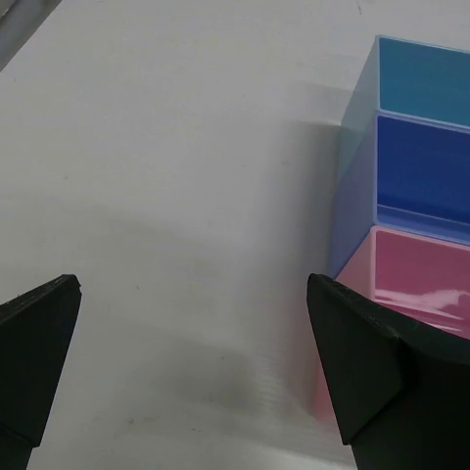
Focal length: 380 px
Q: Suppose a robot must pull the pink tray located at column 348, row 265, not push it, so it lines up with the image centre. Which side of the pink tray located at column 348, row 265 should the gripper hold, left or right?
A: Left
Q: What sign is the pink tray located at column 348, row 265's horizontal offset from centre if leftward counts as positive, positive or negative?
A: Negative
